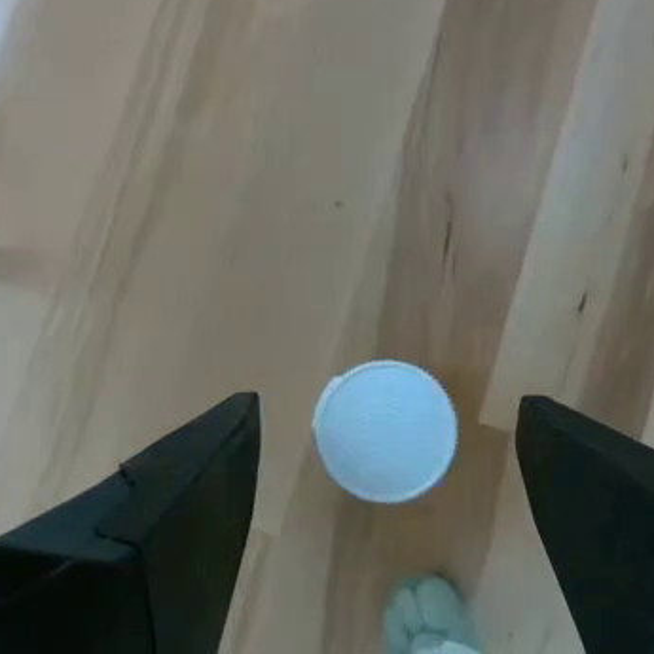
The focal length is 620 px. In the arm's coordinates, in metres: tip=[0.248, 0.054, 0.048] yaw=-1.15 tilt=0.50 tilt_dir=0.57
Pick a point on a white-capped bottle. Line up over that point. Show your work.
White-capped bottle: at (383, 429)
Spot straight below the gripper: (401, 424)
Offset right in the picture ≈ -0.004 m
Offset up in the picture ≈ -0.002 m
Picture right, in the arm's axes = (cos(yaw), sin(yaw)) = (cos(-1.15), sin(-1.15)) = (0.408, -0.913)
Picture up, in the arm's axes = (-sin(yaw), cos(yaw)) = (0.913, 0.408)
Move = offset right * picture right + offset up * picture up = -0.004 * (0.408, -0.913) + (-0.002) * (0.913, 0.408) = (-0.003, 0.003) m
Goal = tip + move = (0.248, 0.054) + (-0.003, 0.003) = (0.245, 0.057) m
Length of the move = sqrt((-0.003)^2 + 0.003^2) = 0.004 m
Lined up before the move (within 0.02 m)? 0.004 < 0.02, so yes
